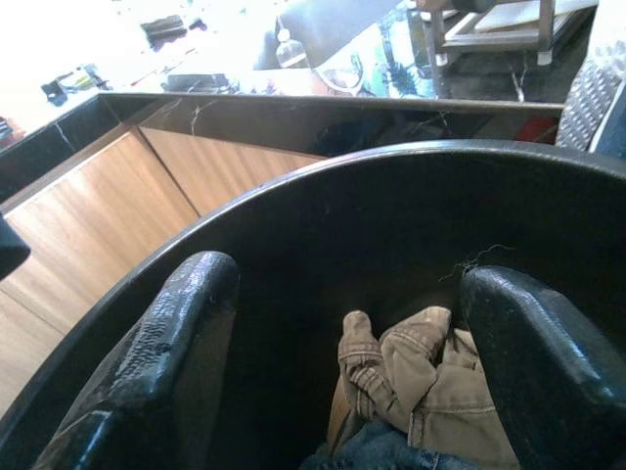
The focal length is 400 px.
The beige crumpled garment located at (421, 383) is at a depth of 26.3 cm.
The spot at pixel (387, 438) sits 26.3 cm from the camera.
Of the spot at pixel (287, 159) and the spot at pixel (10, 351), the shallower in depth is the spot at pixel (287, 159).
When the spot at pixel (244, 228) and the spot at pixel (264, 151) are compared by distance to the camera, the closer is the spot at pixel (244, 228).
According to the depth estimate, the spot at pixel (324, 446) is 31.4 cm from the camera.
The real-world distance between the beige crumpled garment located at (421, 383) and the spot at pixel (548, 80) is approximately 28.7 cm.
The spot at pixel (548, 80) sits 35.3 cm from the camera.
